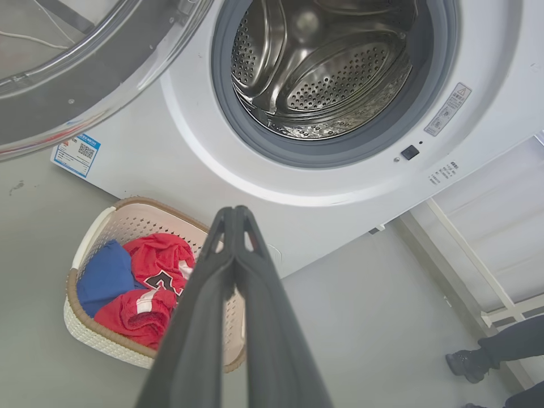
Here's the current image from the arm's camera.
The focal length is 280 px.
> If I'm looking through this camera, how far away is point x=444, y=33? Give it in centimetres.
37.1 cm
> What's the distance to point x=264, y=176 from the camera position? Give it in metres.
0.541 m
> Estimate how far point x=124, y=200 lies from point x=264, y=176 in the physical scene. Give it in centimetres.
25.5 cm
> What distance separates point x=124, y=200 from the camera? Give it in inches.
17.5 in
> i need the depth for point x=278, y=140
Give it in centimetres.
51.2 cm
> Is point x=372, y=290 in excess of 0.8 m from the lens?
Yes
